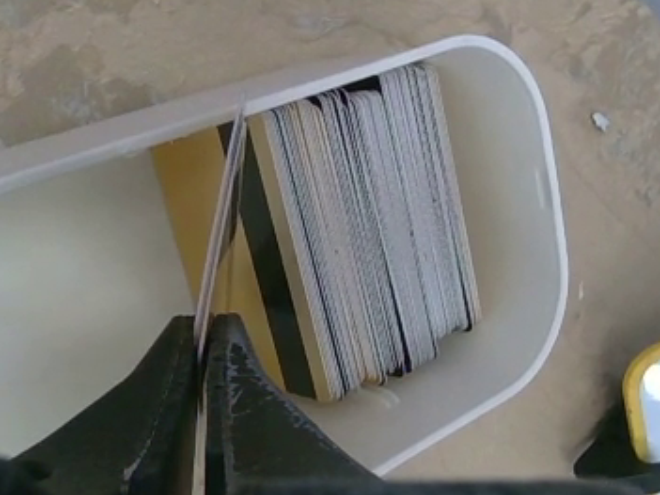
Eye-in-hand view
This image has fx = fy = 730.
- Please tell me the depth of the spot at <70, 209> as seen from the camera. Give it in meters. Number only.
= 0.211
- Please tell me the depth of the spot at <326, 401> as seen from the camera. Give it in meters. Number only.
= 0.213
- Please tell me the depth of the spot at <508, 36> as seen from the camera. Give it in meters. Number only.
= 0.321
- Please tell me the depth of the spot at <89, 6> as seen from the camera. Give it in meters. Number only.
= 0.209
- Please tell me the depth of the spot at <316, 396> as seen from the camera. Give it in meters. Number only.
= 0.214
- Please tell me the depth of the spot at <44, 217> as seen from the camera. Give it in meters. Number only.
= 0.207
